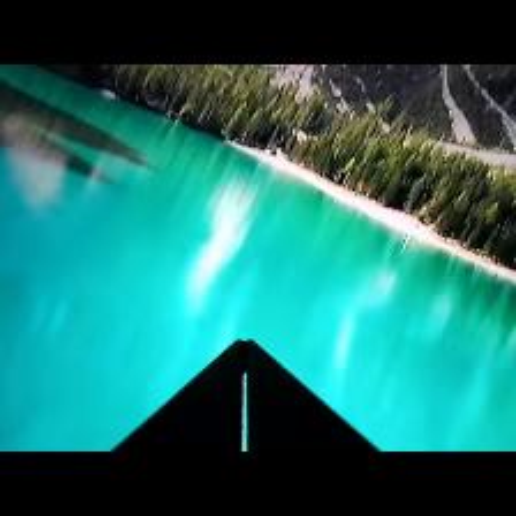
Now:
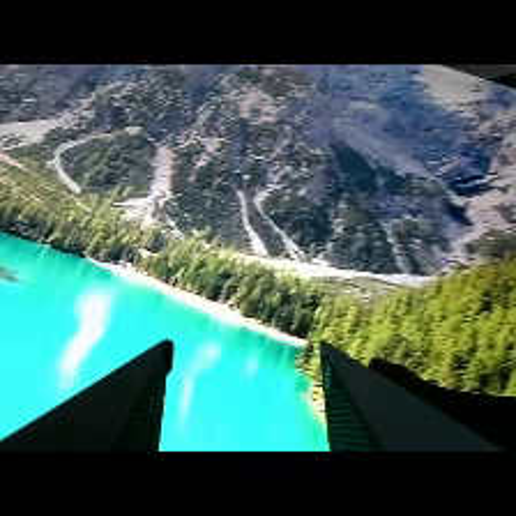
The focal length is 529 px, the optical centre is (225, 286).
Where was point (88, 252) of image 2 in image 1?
[228, 131]
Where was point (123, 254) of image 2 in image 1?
[272, 136]
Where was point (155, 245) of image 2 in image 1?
[315, 124]
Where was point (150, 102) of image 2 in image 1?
out of view
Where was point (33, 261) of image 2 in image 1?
[160, 140]
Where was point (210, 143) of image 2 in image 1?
out of view
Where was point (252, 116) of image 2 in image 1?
out of view
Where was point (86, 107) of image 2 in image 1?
out of view
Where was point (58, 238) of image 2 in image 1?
[191, 111]
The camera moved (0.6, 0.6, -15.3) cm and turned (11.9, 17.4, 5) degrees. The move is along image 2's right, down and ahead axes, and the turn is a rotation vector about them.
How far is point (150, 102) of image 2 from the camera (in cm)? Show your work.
Match in image 1: out of view, so can't triangulate
Estimated depth ≈ 76.0 cm
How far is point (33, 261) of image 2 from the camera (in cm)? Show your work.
Match in image 1: (160, 140)
Lens distortion: small
Corrected for the turn = (160, 140) rotated by (-11.9, -17.4, -5) degrees = (-19, 260)
Disparity in x = -19 − 33 = -52 px
Pixels from centre = -19 − 225 = -244 px
Depth = (focal length × move right − pixels from centre × move ahead) / disparity = (529 × 0.6 − (-244) × (-15.3)) / (-52) = (317.4 − 3733.2) / (-52) = -3415.8 / (-52) = 65.7 cm
